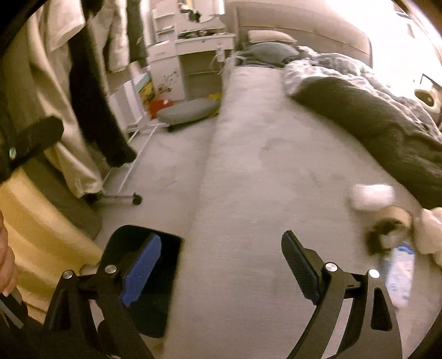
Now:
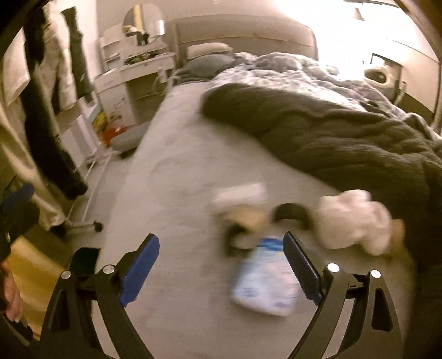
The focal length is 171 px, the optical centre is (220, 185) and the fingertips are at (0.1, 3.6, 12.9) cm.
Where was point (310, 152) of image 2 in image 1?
[407, 166]
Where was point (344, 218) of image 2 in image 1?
[439, 228]
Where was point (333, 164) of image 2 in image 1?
[422, 182]
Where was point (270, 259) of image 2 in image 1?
[400, 258]
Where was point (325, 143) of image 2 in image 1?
[417, 161]
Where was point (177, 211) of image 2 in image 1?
[311, 200]
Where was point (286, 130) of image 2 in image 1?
[389, 140]
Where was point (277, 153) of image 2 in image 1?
[379, 159]
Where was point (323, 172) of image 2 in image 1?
[414, 186]
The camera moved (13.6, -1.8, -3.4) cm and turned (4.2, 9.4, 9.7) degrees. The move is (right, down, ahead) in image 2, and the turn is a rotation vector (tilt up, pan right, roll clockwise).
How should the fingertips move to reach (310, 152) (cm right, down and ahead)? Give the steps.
Same point in image 1: (407, 166)
Lens distortion: too large to triangulate
Depth by eye ≈ 22.8 cm
Right of the camera ≈ 13.5 cm
Down from the camera ≈ -5.0 cm
From the fingertips = (right, down, depth) − fingertips = (13.5, -5.0, 22.8) − (0.1, 3.6, 12.9) = (13.4, -8.6, 9.9) cm
Between the fingers? no
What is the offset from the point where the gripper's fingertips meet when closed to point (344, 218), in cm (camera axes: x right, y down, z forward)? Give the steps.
Same point in image 1: (439, 228)
Lens distortion: too large to triangulate
Depth by eye ≈ 12.9 cm
Right of the camera ≈ 11.8 cm
Down from the camera ≈ 3.1 cm
From the fingertips = (right, down, depth) − fingertips = (11.8, 3.1, 12.9) − (0.1, 3.6, 12.9) = (11.7, -0.5, 0.0) cm
Between the fingers? no
